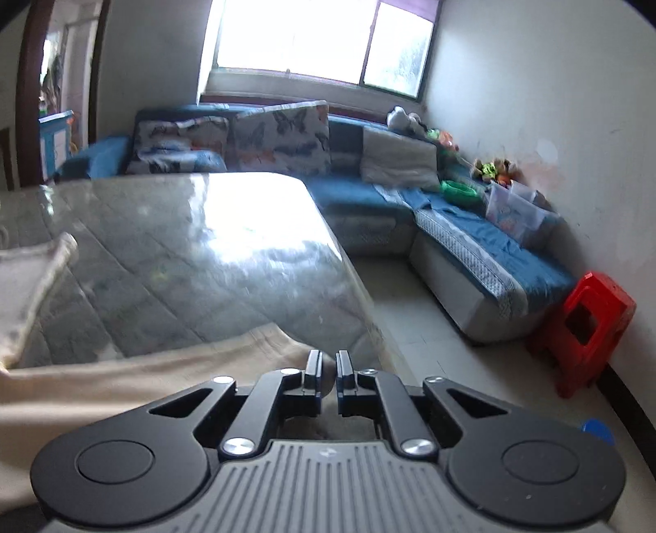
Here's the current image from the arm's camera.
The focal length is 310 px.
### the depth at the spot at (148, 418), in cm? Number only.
6.0

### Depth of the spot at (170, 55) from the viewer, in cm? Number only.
138.9

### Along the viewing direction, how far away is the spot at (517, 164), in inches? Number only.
66.5

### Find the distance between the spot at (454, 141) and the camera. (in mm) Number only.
2283

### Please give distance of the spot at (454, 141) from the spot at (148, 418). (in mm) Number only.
2817

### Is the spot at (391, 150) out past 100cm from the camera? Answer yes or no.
yes

